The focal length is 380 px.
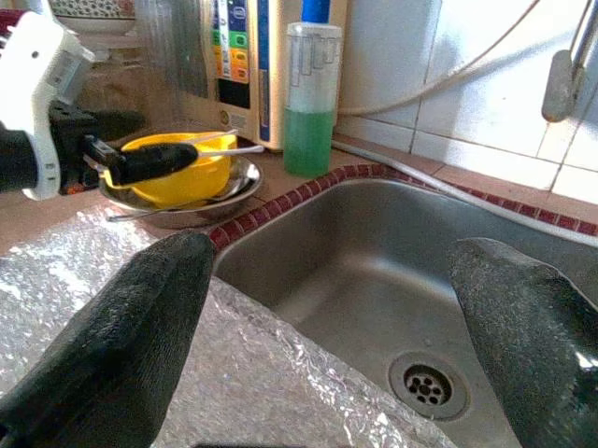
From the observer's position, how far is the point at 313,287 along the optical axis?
0.507m

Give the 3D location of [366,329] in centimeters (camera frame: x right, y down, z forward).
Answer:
(8.9, 14.1, 48.1)

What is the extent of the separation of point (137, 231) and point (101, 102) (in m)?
0.244

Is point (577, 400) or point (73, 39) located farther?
point (73, 39)

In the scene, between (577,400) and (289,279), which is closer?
(577,400)

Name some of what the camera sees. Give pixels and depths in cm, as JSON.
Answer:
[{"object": "steel dish", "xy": [234, 182], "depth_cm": 40.1}]

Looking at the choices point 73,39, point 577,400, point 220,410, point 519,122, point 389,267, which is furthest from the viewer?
point 389,267

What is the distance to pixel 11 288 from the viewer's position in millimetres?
257

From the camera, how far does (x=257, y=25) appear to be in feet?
1.434

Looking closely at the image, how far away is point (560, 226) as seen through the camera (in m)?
0.407

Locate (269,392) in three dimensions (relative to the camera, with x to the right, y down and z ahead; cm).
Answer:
(-1.5, 8.9, 19.2)

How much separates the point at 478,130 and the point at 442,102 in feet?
0.207

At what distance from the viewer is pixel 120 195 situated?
351mm

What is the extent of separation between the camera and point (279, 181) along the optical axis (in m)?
0.461

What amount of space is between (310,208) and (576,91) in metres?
0.320

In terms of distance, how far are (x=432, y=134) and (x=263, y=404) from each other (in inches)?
18.51

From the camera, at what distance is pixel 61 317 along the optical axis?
0.770 ft

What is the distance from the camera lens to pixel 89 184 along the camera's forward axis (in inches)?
10.64
